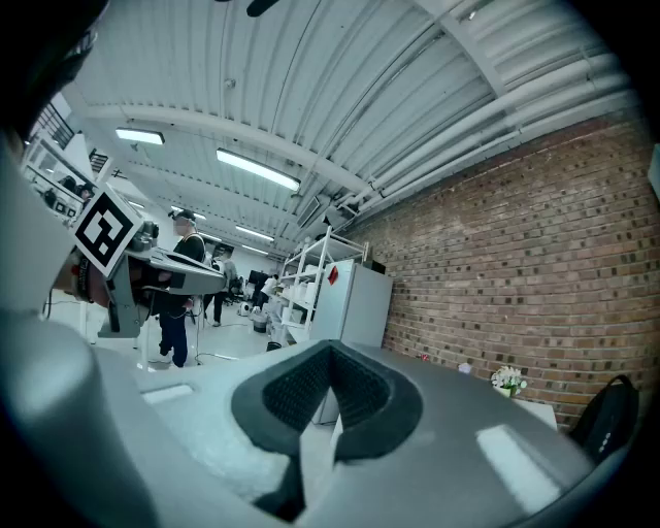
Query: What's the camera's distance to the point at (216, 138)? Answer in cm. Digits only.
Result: 166.4
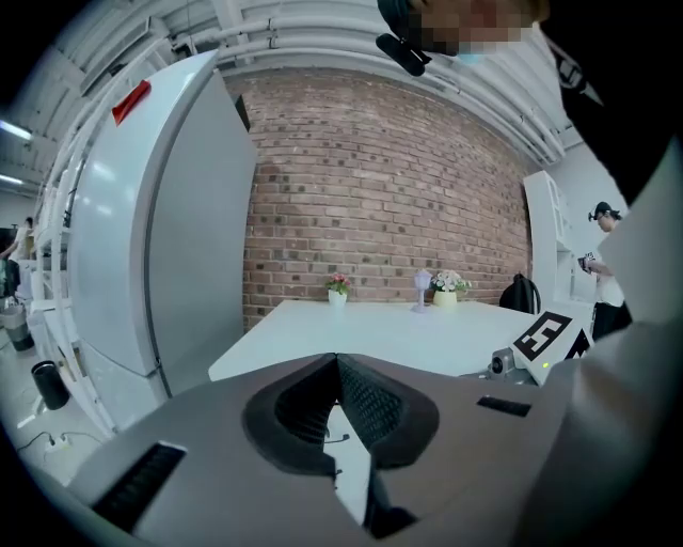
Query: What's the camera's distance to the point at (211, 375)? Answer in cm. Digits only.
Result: 19.5
